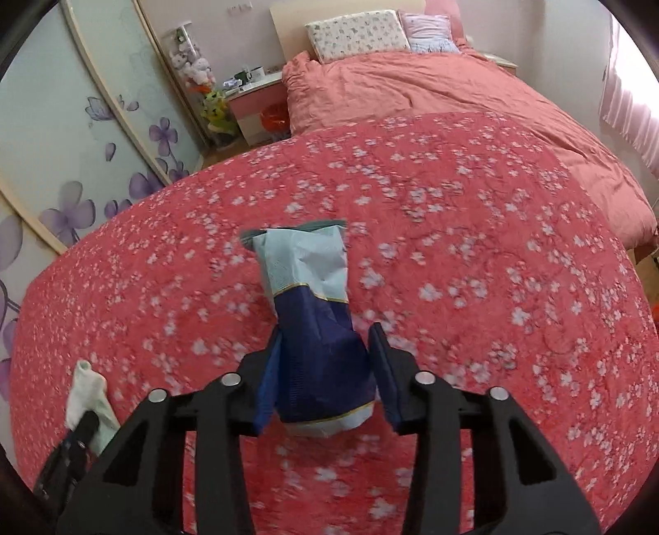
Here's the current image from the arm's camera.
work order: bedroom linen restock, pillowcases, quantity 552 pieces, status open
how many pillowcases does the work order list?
552 pieces
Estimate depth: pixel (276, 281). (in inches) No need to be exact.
4
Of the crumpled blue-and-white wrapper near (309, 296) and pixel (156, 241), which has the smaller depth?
crumpled blue-and-white wrapper near (309, 296)
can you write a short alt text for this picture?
a robot gripper holds a blue and white packet over a red floral cloth in a bedroom.
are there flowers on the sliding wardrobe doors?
yes, purple ones
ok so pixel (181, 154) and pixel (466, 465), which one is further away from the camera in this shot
pixel (181, 154)
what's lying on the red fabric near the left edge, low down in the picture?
it's a small crumpled whitish piece of cloth or paper.
